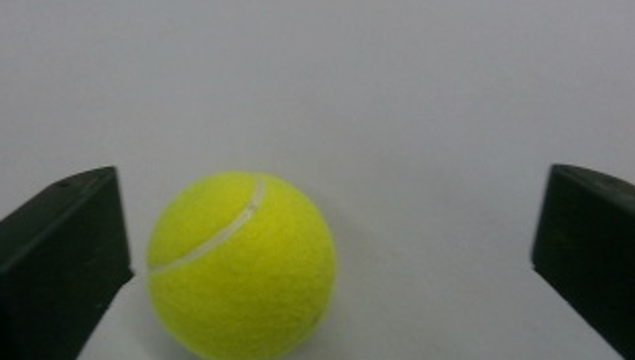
Find how much deeper the spot at pixel (257, 314) is than the spot at pixel (566, 210) in this image.
(A) 0.069m (B) 0.048m
(B)
The spot at pixel (275, 338) is how far from the camera?
(A) 0.233m (B) 0.394m (C) 0.138m
(C)
How far into the scene is the spot at pixel (60, 57), counting from the camera?
(A) 0.259m (B) 0.172m
(A)
How much is the distance from the spot at pixel (153, 287) to the spot at pixel (60, 57)?
(A) 0.348m (B) 0.191m (C) 0.105m (D) 0.632m
(B)
depth of the spot at pixel (45, 177)
(A) 0.141m (B) 0.094m (C) 0.322m (D) 0.213m
(D)
checking depth order, the spot at pixel (153, 287) or the spot at pixel (524, 273) nearer the camera?
(A) the spot at pixel (153, 287) (B) the spot at pixel (524, 273)
(A)
Please compute the straight-line distance between the spot at pixel (275, 338) and the spot at pixel (257, 314).
(A) 0.052m (B) 0.110m (C) 0.024m (D) 0.011m
(D)
